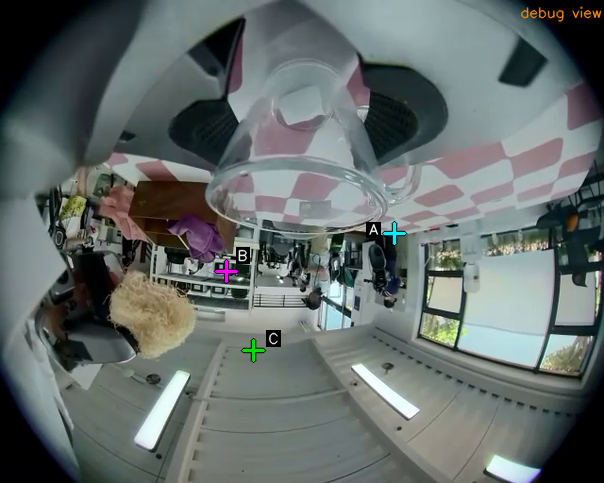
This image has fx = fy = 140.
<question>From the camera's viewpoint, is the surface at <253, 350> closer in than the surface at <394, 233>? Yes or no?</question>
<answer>No</answer>
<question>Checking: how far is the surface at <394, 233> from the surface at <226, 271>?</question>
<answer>Approx. 2.66 metres</answer>
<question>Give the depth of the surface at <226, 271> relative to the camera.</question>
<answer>Approx. 2.43 metres</answer>
